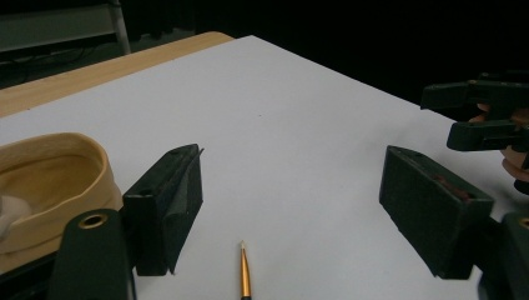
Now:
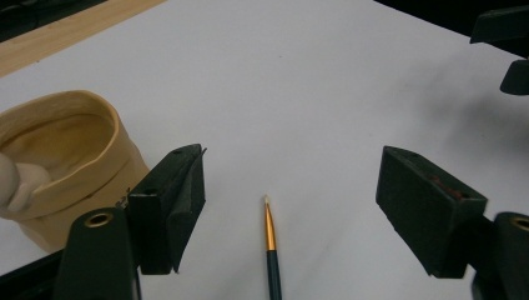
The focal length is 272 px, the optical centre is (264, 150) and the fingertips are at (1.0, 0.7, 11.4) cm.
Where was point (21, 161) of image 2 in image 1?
[7, 194]
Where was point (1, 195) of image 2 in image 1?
out of view
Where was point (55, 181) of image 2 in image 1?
[36, 214]
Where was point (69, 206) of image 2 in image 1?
[42, 243]
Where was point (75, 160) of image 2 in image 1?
[53, 201]
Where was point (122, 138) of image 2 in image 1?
[108, 177]
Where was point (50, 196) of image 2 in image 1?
[26, 230]
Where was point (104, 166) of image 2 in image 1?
[86, 203]
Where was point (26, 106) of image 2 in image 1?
[17, 144]
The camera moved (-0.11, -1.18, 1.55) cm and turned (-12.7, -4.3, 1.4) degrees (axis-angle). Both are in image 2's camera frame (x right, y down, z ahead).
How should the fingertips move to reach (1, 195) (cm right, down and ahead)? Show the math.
In image 1: out of view, so can't triangulate
Depth ≈ 11.5 cm
Right of the camera = (x - centre x) × depth / focal length = (1 - 264) × 11.5 / 272 = -11.1 cm
Down from the camera = (y - centre y) × depth / focal length = (195 - 150) × 11.5 / 272 = 1.9 cm
From the fingertips = (right, down, depth) - fingertips = (-11.1, 1.9, 11.5) - (1.0, 0.7, 11.4) = (-12.1, 1.2, 0.1) cm
Would closing now pinch that exact spot? no
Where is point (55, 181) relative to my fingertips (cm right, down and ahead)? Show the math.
In image 1: (36, 214)
Lens distortion: small
With the camera's turn undone = (36, 214) rotated by (12.7, 4.3, -1.4) degrees = (75, 156)
Disparity in y = 156 - 181 = -25 px
Pixels from centre = 156 - 150 = 6 px
Depth = (focal length × move down - pixels from centre × move ahead) / disparity = (272 × (-1.18) - 6 × 1.55) / (-25) = (-320.96 - 9.3) / (-25) = -330.26 / (-25) = 13.2 cm
Right of the camera ≈ -10.3 cm
Down from the camera ≈ 1.5 cm
From the fingertips = (right, down, depth) - fingertips = (-10.3, 1.5, 13.2) - (1.0, 0.7, 11.4) = (-11.3, 0.8, 1.8) cm
Would closing now pinch that exact spot? no
